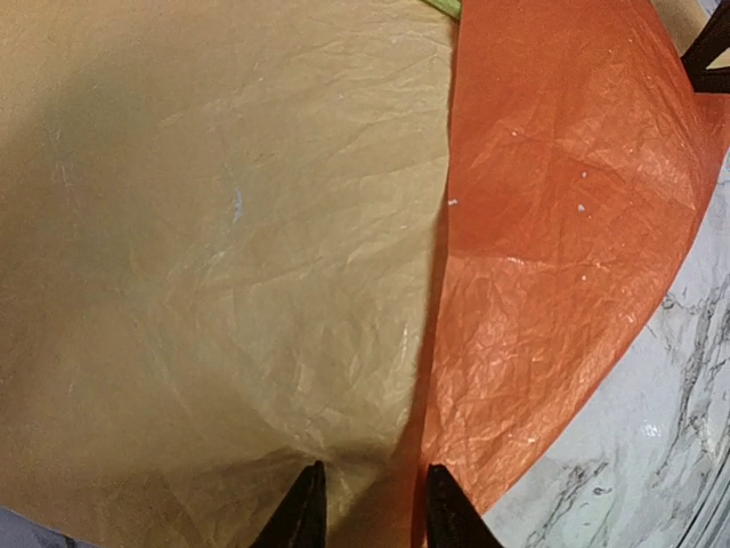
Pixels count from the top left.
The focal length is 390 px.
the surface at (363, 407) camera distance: 9.8 centimetres
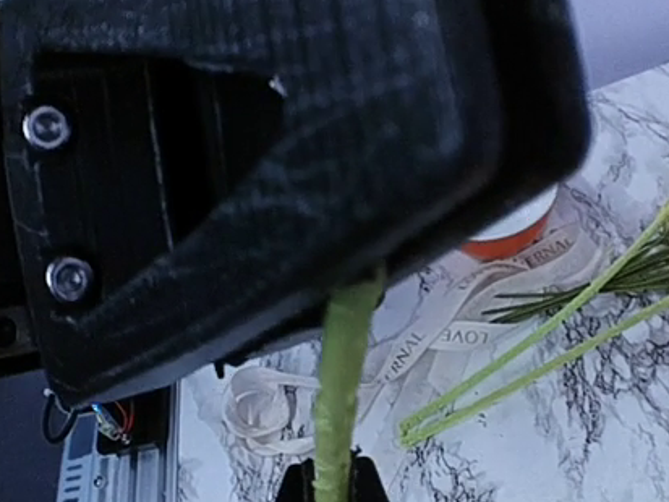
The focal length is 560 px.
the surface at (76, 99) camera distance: 6.7 centimetres
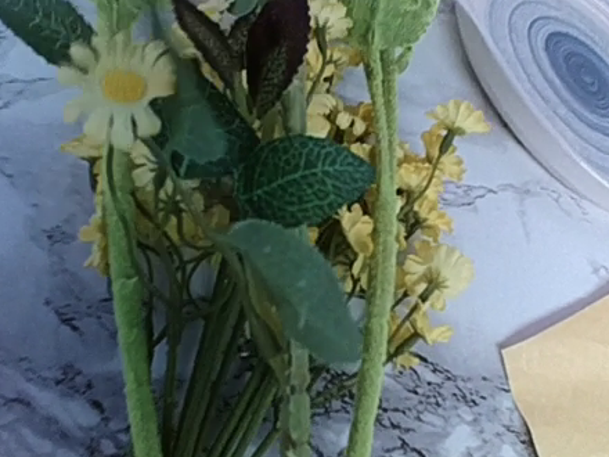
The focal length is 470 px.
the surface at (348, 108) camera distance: 15.4 centimetres
